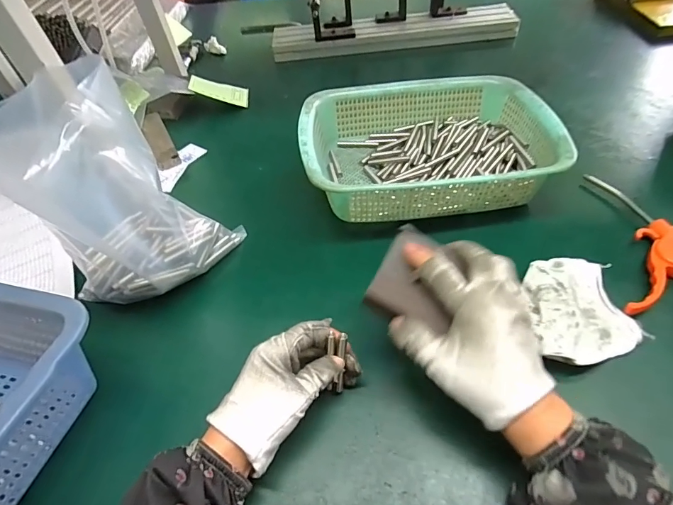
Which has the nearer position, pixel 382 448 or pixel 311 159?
pixel 382 448

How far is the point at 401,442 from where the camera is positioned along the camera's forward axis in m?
0.314

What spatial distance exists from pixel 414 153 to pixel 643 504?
0.425 meters

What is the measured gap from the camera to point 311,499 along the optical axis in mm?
299

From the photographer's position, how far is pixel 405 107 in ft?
1.854

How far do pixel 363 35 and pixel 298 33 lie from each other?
0.136 meters

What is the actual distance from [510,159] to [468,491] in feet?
1.241

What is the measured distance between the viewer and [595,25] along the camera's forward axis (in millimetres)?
854

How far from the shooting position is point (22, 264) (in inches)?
19.06

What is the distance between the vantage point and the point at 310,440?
32.8 cm

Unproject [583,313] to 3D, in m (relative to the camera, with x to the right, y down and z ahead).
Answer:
(0.223, 0.055, 0.352)

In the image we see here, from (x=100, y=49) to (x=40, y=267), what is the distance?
58.2 cm

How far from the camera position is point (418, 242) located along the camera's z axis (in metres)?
0.314

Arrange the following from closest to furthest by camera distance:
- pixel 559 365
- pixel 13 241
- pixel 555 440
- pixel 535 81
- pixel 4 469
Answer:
1. pixel 555 440
2. pixel 4 469
3. pixel 559 365
4. pixel 13 241
5. pixel 535 81

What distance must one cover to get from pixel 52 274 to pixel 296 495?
0.374 metres

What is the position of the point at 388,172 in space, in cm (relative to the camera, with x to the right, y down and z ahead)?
(7.0, -10.4, 52.0)

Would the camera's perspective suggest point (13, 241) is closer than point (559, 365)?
No

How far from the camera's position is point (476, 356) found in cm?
26.2

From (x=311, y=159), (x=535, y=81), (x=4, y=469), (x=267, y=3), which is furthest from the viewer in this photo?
(x=267, y=3)

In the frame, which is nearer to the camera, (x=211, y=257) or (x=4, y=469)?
(x=4, y=469)

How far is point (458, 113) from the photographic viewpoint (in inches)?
22.48

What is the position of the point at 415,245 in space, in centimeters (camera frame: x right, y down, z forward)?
(6.2, -0.6, 30.7)

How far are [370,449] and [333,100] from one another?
1.421ft
